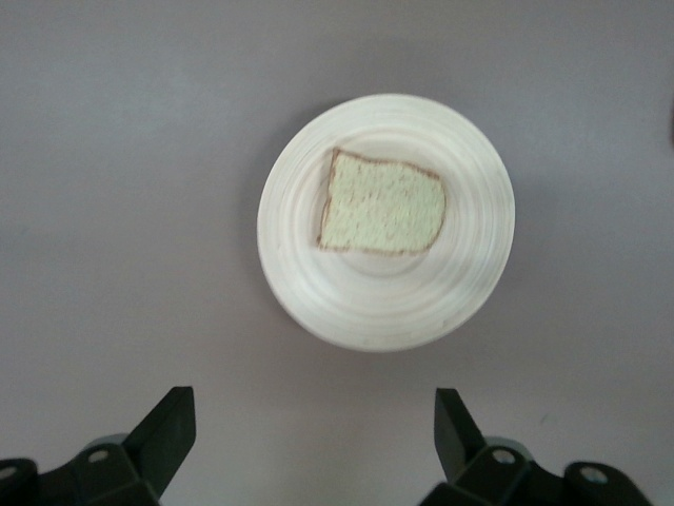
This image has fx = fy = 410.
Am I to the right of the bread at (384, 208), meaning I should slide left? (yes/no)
No

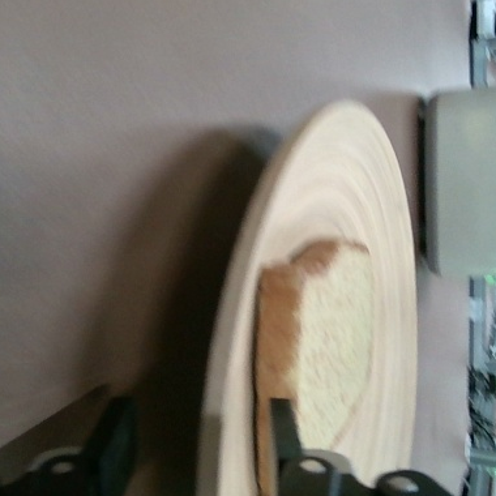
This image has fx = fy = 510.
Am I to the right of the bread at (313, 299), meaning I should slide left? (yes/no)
No

